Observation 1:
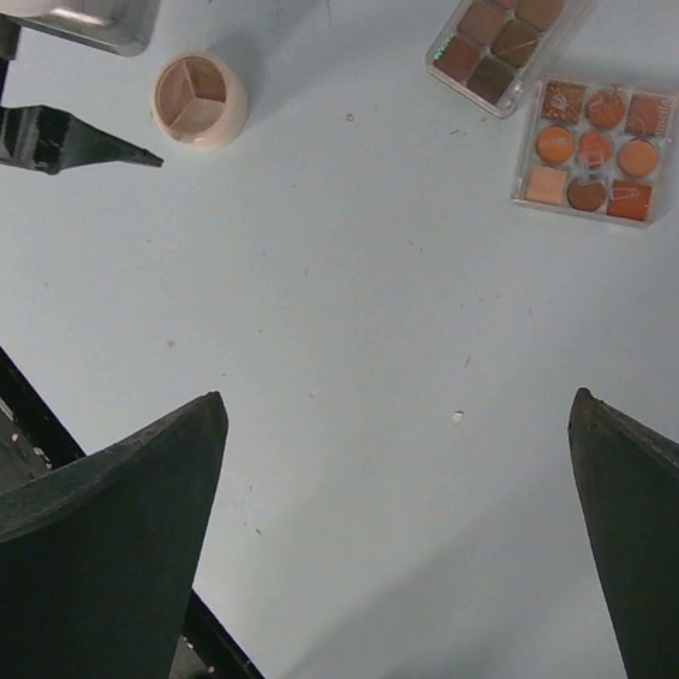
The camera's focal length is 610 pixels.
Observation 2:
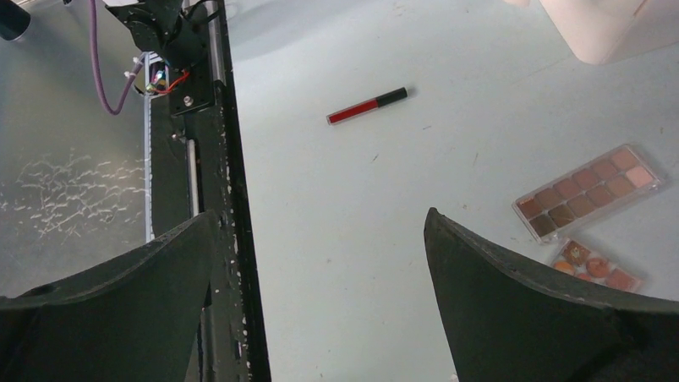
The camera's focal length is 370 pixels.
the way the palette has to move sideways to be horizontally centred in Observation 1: left.
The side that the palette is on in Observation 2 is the right.
